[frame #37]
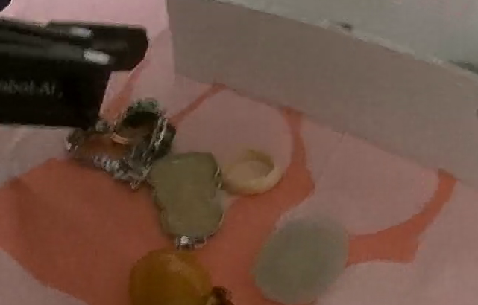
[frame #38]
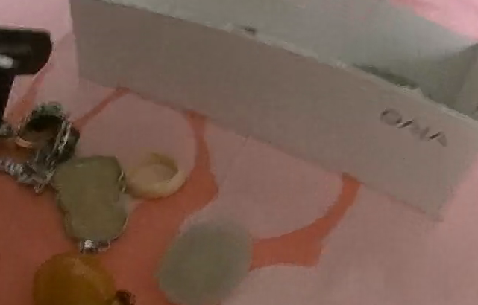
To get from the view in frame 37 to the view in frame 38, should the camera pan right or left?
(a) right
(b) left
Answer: (a) right
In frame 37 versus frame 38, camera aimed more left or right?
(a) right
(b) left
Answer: (b) left
